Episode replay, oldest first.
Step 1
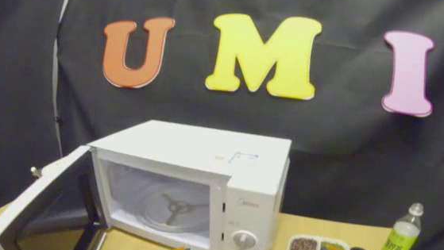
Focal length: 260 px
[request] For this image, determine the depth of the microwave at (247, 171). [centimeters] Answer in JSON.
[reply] {"value_cm": 44.1}
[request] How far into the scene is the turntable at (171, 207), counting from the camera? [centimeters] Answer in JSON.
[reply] {"value_cm": 63.4}
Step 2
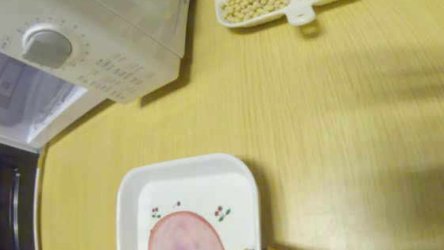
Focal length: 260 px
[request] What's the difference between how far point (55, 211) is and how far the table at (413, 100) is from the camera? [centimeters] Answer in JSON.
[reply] {"value_cm": 20.8}
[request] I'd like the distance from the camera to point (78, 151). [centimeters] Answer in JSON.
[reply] {"value_cm": 33.6}
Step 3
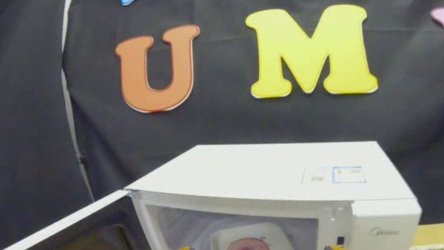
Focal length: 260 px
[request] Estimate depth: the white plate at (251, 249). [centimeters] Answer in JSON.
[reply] {"value_cm": 45.4}
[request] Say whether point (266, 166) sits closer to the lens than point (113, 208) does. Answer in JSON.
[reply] {"value": false}
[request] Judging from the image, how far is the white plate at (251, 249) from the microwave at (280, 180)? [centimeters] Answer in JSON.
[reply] {"value_cm": 22.2}
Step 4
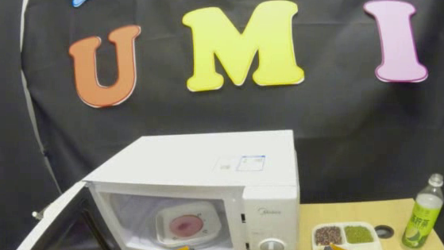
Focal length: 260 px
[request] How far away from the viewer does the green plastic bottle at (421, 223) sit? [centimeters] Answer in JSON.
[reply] {"value_cm": 37.0}
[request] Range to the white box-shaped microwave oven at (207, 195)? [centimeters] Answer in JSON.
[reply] {"value_cm": 41.1}
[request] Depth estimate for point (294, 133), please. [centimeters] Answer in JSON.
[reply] {"value_cm": 80.7}
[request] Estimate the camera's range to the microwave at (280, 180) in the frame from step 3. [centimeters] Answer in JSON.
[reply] {"value_cm": 35.0}
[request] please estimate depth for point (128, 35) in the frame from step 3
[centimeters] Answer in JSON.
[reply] {"value_cm": 87.3}
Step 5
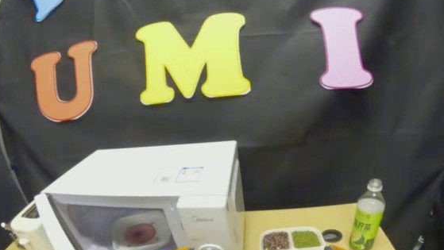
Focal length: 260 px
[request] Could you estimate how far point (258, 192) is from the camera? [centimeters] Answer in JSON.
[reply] {"value_cm": 88.9}
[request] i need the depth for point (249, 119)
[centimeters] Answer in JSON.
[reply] {"value_cm": 84.1}
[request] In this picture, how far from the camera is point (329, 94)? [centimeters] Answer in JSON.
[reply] {"value_cm": 76.6}
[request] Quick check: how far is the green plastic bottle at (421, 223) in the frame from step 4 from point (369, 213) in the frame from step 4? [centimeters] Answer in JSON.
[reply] {"value_cm": 21.8}
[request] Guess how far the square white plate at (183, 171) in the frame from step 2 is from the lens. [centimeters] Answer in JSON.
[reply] {"value_cm": 18.6}
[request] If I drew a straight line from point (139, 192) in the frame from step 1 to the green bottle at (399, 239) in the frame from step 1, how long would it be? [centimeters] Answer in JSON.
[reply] {"value_cm": 67.6}
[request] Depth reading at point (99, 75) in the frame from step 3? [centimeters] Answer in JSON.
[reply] {"value_cm": 93.6}
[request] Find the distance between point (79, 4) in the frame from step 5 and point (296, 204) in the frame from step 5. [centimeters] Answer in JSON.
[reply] {"value_cm": 121.8}
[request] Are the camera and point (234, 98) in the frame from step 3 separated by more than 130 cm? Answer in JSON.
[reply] {"value": false}
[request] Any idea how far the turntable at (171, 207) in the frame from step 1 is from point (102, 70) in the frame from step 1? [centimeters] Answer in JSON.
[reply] {"value_cm": 74.3}
